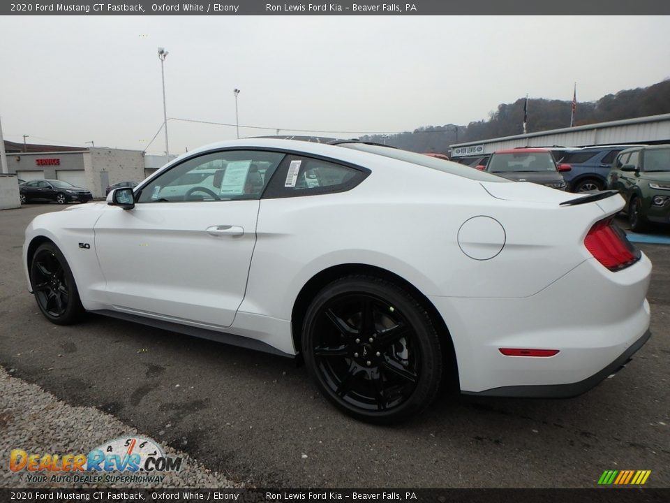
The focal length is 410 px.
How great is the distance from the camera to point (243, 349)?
304cm

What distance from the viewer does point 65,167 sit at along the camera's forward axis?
38969 millimetres

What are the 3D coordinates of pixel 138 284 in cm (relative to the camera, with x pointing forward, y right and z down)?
(288, -137, 23)

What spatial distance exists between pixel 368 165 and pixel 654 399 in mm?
2055

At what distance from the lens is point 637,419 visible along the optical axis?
213 cm

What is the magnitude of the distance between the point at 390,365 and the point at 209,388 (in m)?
1.16

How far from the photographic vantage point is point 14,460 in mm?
1867

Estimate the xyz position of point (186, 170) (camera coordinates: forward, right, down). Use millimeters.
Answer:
(2846, -1021, -560)

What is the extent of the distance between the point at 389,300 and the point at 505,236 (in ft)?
1.90

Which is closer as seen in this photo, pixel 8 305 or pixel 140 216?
pixel 140 216

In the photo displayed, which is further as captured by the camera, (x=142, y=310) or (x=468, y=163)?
(x=468, y=163)

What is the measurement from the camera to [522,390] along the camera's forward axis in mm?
1774

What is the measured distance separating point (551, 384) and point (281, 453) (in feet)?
4.03

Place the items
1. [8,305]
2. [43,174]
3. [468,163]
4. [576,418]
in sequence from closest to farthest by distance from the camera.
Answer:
[576,418] → [8,305] → [468,163] → [43,174]

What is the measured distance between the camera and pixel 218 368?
2756mm

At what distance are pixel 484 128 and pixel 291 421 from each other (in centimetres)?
5766

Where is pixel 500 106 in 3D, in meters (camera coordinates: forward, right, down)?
(60.09, 24.09, -21.04)

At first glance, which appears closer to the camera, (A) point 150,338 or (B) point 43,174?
(A) point 150,338

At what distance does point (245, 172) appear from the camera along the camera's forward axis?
8.46 feet

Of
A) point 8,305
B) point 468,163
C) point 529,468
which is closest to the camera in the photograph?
point 529,468

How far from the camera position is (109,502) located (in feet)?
5.43

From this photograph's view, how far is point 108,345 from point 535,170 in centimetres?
863

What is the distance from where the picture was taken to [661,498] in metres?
1.62
